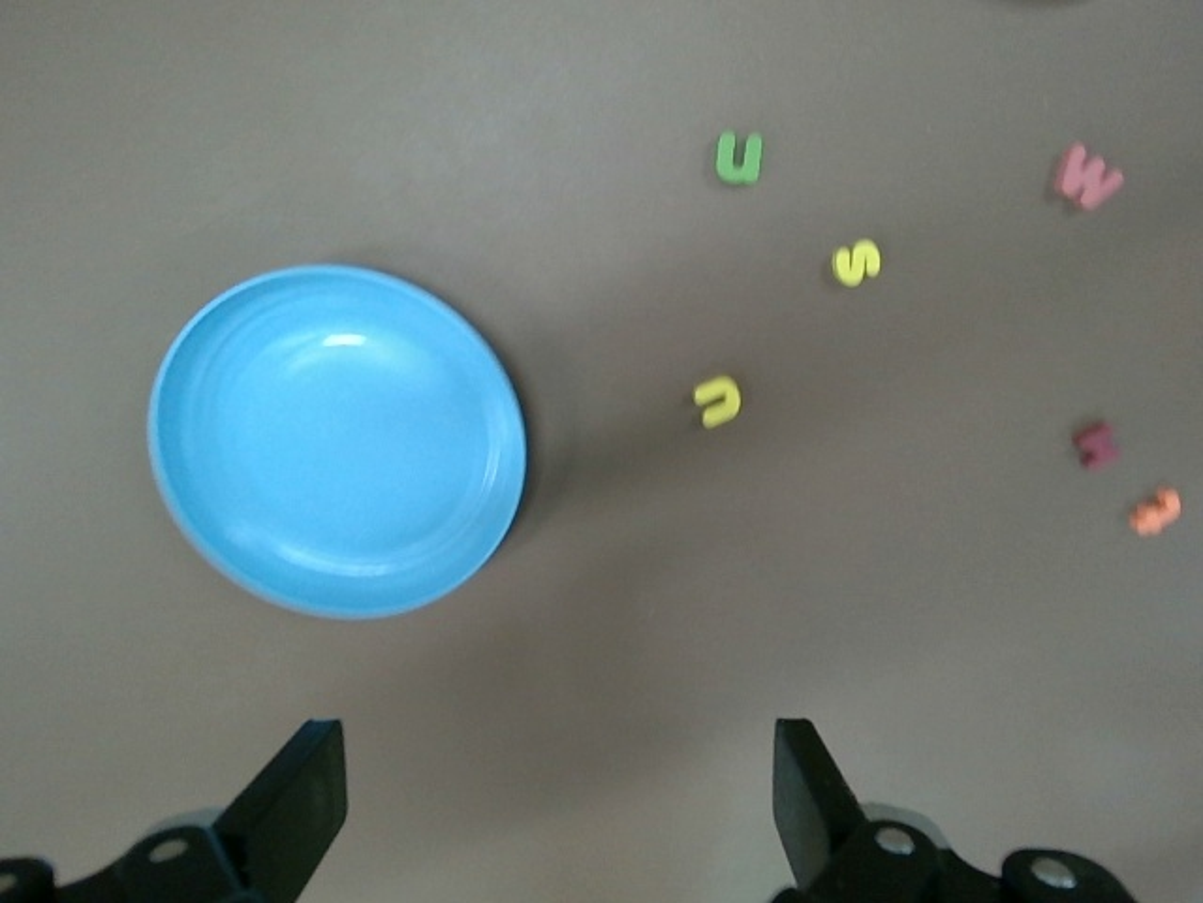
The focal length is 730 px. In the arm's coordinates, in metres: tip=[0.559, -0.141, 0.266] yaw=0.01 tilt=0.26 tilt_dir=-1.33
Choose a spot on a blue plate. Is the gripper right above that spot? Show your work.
Blue plate: pixel (335, 427)
Where the gripper would land: (558, 413)
Gap right in the picture ≈ -0.124 m
Gap up in the picture ≈ -0.001 m
Picture right, in the arm's axes = (cos(yaw), sin(yaw)) = (cos(0.01), sin(0.01)) = (1.000, 0.010)
Picture up, in the arm's axes = (-sin(yaw), cos(yaw)) = (-0.010, 1.000)
Move = gap right * picture right + gap up * picture up = -0.124 * (1.000, 0.010) + (-0.001) * (-0.010, 1.000) = (-0.124, -0.002) m
Target = tip + move = (0.559, -0.141) + (-0.124, -0.002) = (0.435, -0.143) m
Length of the move = sqrt((-0.124)^2 + (-0.002)^2) = 0.124 m
Lined up (within 0.02 m)? 0.124 >= 0.02, so no
